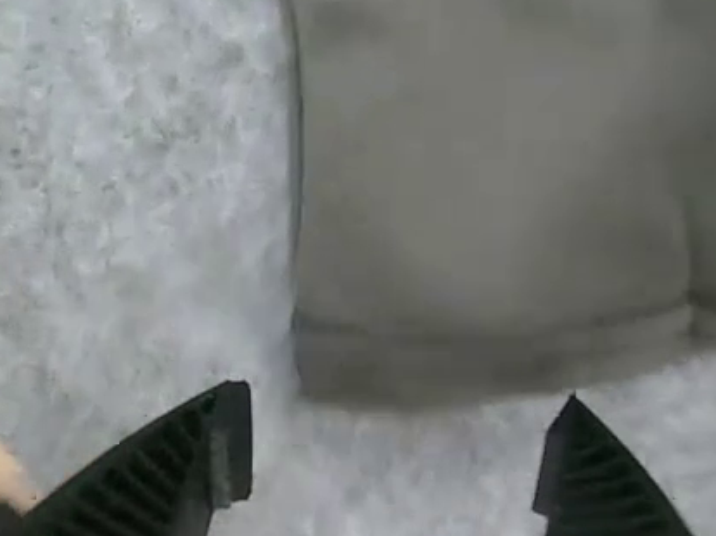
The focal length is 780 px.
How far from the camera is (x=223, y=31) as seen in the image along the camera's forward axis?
112 mm

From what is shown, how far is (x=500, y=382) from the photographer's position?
0.14m

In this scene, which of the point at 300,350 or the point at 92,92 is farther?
the point at 300,350

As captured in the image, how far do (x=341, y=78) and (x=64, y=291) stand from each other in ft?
0.20

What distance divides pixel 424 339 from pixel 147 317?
4.8cm

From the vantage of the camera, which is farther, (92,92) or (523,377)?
(523,377)

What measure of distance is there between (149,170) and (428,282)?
49mm

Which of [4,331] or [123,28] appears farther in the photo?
[4,331]

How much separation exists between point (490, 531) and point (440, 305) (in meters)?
0.05

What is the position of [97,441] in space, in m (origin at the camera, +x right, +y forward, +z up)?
(-0.050, 0.146, -0.033)

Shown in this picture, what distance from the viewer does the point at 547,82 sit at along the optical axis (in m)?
0.12

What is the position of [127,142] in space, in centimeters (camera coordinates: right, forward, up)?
(-3.6, 11.9, 2.0)

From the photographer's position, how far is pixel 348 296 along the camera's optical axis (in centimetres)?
13.3

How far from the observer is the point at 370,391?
141mm

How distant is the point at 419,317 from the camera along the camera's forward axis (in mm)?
135

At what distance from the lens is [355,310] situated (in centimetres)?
13.4

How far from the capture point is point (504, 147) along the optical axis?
121mm

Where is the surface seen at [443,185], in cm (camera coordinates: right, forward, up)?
(1.3, 12.4, 1.3)

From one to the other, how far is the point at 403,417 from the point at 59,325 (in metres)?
0.06

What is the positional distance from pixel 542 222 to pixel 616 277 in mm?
16

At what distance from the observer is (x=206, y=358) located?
0.451 ft
